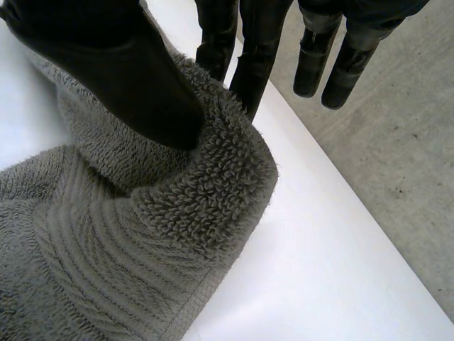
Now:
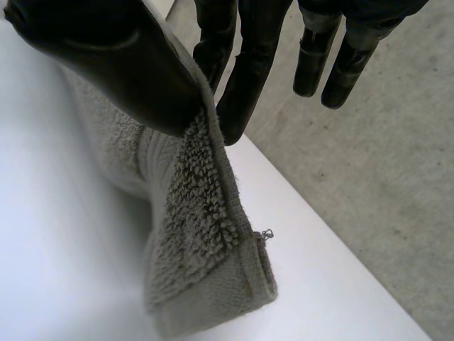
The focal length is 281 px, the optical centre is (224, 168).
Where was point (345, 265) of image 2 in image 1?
[421, 305]
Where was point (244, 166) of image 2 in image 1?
[310, 168]
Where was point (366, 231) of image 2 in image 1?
[451, 269]
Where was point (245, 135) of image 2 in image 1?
[307, 132]
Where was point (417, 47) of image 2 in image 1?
out of view
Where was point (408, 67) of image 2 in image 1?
out of view
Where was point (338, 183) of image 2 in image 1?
[420, 204]
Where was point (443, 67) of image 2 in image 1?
out of view
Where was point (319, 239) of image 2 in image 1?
[391, 268]
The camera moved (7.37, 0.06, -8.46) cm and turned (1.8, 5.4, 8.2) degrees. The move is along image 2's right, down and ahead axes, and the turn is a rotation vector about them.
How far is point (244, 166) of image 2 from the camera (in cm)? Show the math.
Match in image 1: (310, 168)
Lens distortion: small
With the camera's turn undone = (310, 168) rotated by (-1.8, -5.4, -8.2) degrees = (282, 167)
Shift in x = 282 - 244 = 38 px
Pixels from centre = 282 - 224 = 58 px
Depth = (focal length * move right - pixels from centre * move ahead) / shift = (281 * 7.37 - 58 * (-8.46)) / 38 = (2070.97 - (-490.68)) / 38 = 2561.65 / 38 = 67.4 cm
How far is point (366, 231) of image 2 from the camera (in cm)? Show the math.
Match in image 1: (451, 269)
Lens distortion: small
With the camera's turn undone = (451, 269) rotated by (-1.8, -5.4, -8.2) degrees = (424, 242)
Shift in x = 424 - 366 = 58 px
Pixels from centre = 424 - 224 = 200 px
Depth = (focal length * move right - pixels from centre * move ahead) / shift = (281 * 7.37 - 200 * (-8.46)) / 58 = (2070.97 - (-1692)) / 58 = 3762.97 / 58 = 64.9 cm
